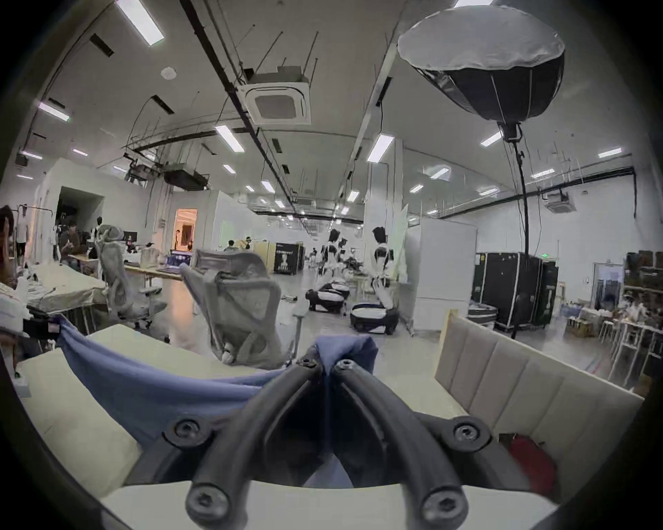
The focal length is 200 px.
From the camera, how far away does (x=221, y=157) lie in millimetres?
6184

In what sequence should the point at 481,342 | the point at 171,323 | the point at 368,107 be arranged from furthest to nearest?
1. the point at 368,107
2. the point at 171,323
3. the point at 481,342

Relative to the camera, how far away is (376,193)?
5.68 m

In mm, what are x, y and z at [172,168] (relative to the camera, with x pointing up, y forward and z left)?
(3063, 4344, 5024)

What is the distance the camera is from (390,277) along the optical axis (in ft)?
9.67

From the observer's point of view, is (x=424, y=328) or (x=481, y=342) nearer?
(x=481, y=342)

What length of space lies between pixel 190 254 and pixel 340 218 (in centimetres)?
621.1

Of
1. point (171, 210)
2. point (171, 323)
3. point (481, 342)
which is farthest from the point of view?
point (171, 210)

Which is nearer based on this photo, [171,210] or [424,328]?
[424,328]

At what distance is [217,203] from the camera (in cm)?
591.8

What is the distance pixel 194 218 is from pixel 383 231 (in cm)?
673.2

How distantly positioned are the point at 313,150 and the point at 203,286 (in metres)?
7.03

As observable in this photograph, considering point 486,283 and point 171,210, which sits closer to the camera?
point 486,283

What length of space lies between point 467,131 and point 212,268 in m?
6.46

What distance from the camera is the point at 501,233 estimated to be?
492.0 cm

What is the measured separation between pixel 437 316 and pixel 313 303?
2.13 meters

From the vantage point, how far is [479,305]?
10.189 feet

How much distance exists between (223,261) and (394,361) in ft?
6.23

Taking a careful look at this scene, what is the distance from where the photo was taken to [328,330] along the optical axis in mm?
2706

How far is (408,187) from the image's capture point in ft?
21.50

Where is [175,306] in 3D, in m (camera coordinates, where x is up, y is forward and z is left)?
(-0.678, 2.516, 2.562)

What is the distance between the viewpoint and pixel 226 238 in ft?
21.83

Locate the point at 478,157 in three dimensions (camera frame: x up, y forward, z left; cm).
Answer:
(367.2, 479.5, -499.5)
